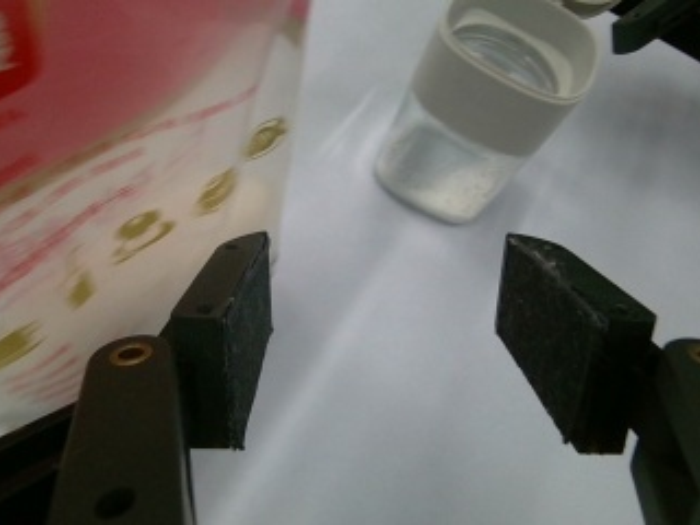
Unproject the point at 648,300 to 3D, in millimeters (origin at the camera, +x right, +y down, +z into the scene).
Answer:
(186, 24, 299)

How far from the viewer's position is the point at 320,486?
0.666 ft

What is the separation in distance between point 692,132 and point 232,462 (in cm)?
42.3

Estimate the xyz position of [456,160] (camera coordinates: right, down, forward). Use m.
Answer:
(0.053, -0.051, 0.238)

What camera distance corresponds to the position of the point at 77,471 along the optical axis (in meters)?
0.050

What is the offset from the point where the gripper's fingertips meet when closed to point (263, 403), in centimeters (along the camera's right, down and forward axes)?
(-4.6, 6.2, 10.2)

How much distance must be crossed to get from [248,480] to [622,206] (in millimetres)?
297

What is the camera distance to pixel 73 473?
5.0cm

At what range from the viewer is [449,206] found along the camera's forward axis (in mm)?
269

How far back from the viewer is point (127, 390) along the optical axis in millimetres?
62

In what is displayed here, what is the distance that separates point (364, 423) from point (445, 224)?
5.04 inches

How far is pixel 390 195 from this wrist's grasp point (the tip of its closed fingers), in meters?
0.180

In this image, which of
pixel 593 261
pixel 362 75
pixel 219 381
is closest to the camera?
pixel 219 381

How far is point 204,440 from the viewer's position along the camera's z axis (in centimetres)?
7.7

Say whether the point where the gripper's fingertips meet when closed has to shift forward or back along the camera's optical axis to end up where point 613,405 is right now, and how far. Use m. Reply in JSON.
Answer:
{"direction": "back", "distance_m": 0.039}

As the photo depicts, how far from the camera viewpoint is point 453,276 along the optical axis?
27.0 cm

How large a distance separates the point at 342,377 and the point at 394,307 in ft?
0.159

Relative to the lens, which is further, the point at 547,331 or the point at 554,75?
the point at 554,75

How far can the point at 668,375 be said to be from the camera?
6.4cm

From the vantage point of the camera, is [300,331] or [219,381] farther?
[300,331]

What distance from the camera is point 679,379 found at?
0.203ft

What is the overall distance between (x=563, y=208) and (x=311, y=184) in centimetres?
16.8

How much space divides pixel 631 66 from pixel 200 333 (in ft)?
1.516

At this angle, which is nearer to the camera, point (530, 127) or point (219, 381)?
point (219, 381)

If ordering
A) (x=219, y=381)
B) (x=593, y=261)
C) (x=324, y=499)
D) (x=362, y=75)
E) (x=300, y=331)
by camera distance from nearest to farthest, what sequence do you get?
1. (x=219, y=381)
2. (x=324, y=499)
3. (x=300, y=331)
4. (x=593, y=261)
5. (x=362, y=75)

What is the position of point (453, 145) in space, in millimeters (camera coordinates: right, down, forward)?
(50, -57, 231)

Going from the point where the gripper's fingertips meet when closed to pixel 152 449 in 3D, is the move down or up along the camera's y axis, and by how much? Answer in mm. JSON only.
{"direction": "down", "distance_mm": 19}
